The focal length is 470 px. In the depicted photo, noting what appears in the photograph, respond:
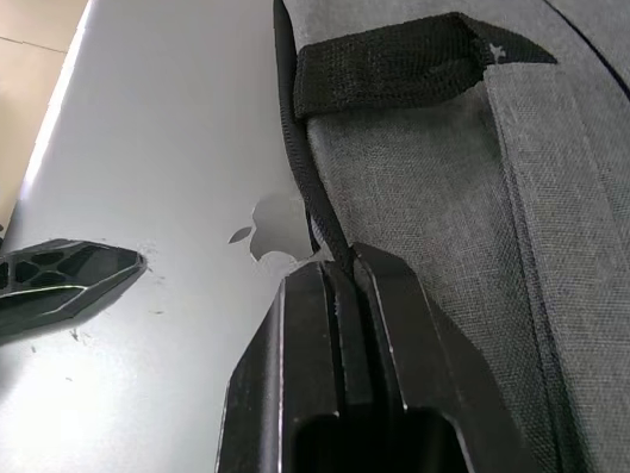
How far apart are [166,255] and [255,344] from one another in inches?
2.71

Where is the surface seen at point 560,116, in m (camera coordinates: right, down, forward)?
(0.056, -0.027, 0.109)

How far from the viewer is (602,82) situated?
0.13 meters

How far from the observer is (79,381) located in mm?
113

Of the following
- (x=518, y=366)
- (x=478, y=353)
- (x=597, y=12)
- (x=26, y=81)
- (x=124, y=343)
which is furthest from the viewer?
(x=26, y=81)

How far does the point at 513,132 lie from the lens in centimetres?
10.6

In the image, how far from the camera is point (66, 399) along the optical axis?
11.1cm

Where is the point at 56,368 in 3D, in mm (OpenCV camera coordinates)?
(-67, 34, 116)

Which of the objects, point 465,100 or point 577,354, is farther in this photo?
point 465,100

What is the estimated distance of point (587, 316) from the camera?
0.277 feet

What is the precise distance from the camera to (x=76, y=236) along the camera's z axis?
139 mm

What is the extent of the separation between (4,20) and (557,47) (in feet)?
1.21

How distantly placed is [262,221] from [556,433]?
0.08 m

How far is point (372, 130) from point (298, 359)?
76mm

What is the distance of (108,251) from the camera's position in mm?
127

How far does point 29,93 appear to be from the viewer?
285 millimetres

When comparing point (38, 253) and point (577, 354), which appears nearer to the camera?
point (577, 354)

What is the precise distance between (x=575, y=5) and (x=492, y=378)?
13.6cm

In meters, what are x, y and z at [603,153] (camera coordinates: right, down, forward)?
(0.067, -0.019, 0.111)

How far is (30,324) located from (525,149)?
0.13 m

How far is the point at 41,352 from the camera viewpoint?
0.394 ft

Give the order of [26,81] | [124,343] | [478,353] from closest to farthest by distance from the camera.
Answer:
[478,353]
[124,343]
[26,81]

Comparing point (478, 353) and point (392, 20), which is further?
point (392, 20)
